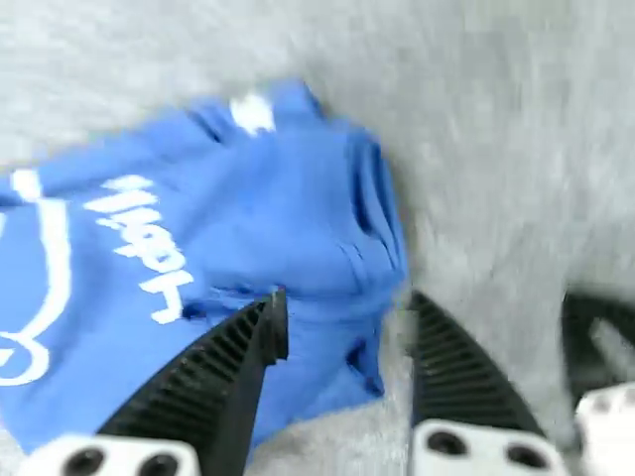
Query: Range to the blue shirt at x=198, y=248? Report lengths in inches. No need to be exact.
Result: 7 inches
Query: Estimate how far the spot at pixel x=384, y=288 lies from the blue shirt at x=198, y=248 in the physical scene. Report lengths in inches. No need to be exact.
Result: 3 inches
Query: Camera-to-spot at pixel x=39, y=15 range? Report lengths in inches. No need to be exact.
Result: 7 inches
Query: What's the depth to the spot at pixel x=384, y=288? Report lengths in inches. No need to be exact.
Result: 8 inches
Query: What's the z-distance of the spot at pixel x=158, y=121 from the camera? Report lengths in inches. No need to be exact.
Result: 7 inches
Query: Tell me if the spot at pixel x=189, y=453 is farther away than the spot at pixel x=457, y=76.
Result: no
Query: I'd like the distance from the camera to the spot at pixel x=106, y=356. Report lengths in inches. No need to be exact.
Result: 8 inches
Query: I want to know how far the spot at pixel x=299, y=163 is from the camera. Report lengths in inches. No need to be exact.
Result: 7 inches
